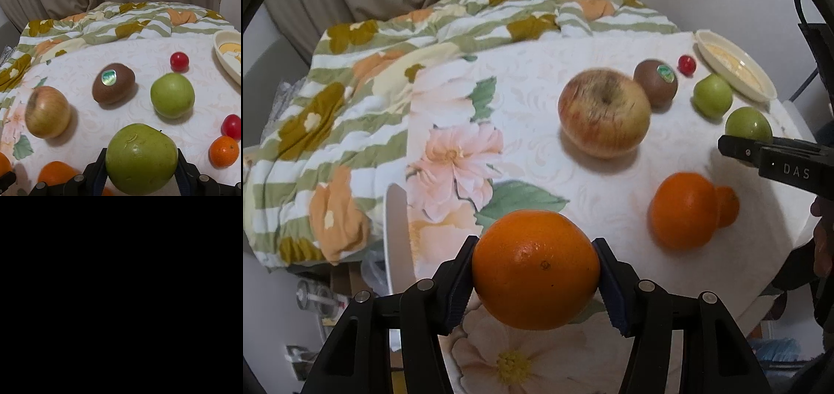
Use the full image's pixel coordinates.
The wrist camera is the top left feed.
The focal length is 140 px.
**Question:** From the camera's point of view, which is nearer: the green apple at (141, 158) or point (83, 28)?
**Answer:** The green apple at (141, 158)

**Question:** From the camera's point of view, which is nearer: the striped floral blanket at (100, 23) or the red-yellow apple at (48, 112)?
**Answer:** The red-yellow apple

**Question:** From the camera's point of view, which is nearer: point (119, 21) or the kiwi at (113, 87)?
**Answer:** The kiwi at (113, 87)

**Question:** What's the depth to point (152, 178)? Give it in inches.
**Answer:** About 2.9 in

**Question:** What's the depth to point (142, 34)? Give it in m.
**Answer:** About 0.497 m

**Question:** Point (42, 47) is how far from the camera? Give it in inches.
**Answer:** About 29.2 in

